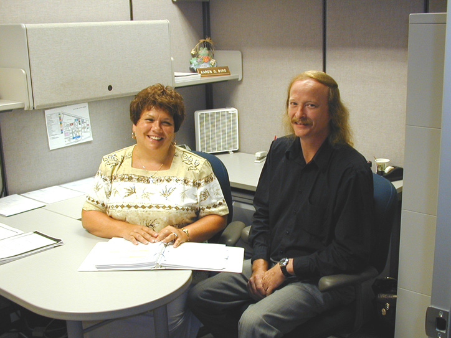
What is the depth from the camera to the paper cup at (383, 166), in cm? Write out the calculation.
Edge pixels: (382, 158), (382, 175)
Actual size parallel to the image plane ≈ 7.9 cm
Size in the image = 175 - 158 = 17 px
Focal length ≈ 520 px
Distance = focal length · actual size / size in the image = 520 · 7.9 / 17 = 241.6 cm
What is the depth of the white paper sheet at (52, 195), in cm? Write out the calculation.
Edge pixels: (21, 194), (83, 193)
Actual size parallel to the image plane ≈ 27.0 cm
Size in the image = √((83 - 21)² + (194 - 193)²) = 62 px
Distance = focal length · actual size / size in the image = 520 · 27.0 / 62 = 226.5 cm
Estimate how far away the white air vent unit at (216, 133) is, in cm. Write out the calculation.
Edge pixels: (216, 108), (216, 153)
Actual size parallel to the image plane ≈ 25.6 cm
Size in the image = 153 - 108 = 45 px
Distance = focal length · actual size / size in the image = 520 · 25.6 / 45 = 295.8 cm
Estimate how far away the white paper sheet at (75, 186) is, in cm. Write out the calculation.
Edge pixels: (60, 186), (94, 177)
Actual size parallel to the image plane ≈ 16.2 cm
Size in the image = √((94 - 60)² + (186 - 177)²) = 35 px
Distance = focal length · actual size / size in the image = 520 · 16.2 / 35 = 240.7 cm
